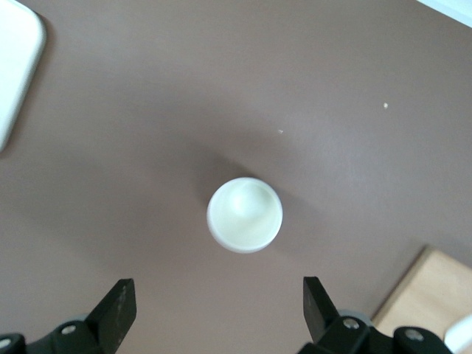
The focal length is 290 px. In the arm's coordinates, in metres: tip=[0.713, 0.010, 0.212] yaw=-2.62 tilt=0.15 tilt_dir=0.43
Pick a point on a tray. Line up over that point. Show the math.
Tray: at (16, 70)
Spot straight below the gripper: (252, 207)
Offset right in the image ≈ -0.326 m
Offset up in the image ≈ 0.189 m
Image right, in the arm's axes = (cos(yaw), sin(yaw)) = (cos(-2.62), sin(-2.62)) = (-0.867, -0.498)
Image up, in the arm's axes = (-sin(yaw), cos(yaw)) = (0.498, -0.867)
Move = offset right × image right + offset up × image up = -0.326 × (-0.867, -0.498) + 0.189 × (0.498, -0.867) = (0.377, -0.002) m
New position = tip + move = (0.713, 0.010) + (0.377, -0.002) = (1.090, 0.008) m
Distance to move = √(0.377² + (-0.002)²) = 0.377 m
Lined up before moving (within 0.02 m)? 0.377 ≥ 0.02, so no
